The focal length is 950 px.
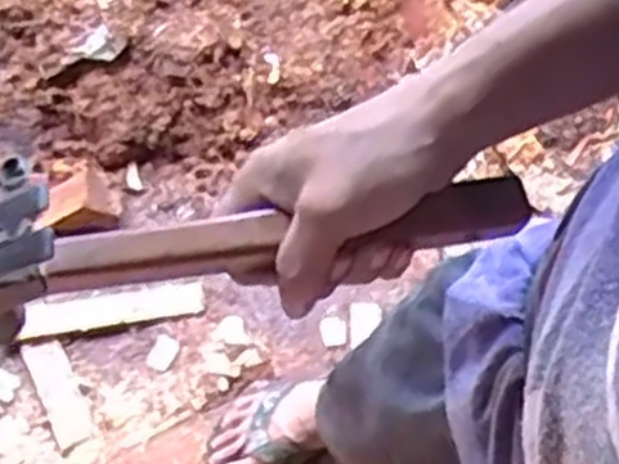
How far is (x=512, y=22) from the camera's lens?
0.44m

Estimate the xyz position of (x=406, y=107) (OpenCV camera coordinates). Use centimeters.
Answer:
(4.4, -5.6, 42.6)

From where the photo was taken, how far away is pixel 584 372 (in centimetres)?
35.4

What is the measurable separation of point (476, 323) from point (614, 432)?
0.626ft

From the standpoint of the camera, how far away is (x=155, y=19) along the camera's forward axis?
1.47 meters

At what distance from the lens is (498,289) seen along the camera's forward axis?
529 mm

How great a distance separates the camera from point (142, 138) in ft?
4.82

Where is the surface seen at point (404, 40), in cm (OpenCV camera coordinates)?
(14.9, -29.9, 146.6)

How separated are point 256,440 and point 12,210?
875 mm

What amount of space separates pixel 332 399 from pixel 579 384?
1.393 feet

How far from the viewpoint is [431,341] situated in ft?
1.93

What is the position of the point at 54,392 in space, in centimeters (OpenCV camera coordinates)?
(-35.4, 22.4, 135.8)

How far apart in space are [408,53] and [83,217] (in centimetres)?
55.3

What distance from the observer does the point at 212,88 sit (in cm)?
146.2

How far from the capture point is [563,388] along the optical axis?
0.36 meters

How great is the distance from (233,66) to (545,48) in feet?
3.49

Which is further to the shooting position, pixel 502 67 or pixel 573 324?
pixel 502 67

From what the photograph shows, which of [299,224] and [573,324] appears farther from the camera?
[299,224]

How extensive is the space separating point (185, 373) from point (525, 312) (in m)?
0.92

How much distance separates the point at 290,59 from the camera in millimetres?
1471
